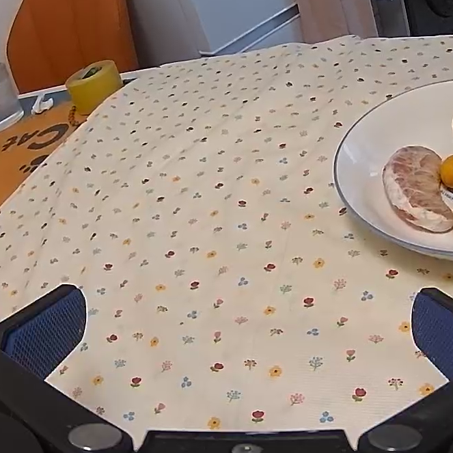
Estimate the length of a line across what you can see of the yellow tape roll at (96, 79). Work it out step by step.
Physical size ~ 7.9 cm
Edges: (72, 100), (116, 69)
Apparent size = sqrt((116 - 72)**2 + (100 - 69)**2) = 54 px
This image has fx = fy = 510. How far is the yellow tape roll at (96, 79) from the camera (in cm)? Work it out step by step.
Depth = focal length * physical size / apparent size = 510 * 7.9 / 54 = 74.6 cm
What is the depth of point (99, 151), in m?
0.582
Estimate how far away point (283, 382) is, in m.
0.273
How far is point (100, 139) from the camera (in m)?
0.595
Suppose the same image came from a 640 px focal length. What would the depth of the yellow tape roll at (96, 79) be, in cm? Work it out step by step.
Depth = focal length * physical size / apparent size = 640 * 7.9 / 54 = 93.6 cm
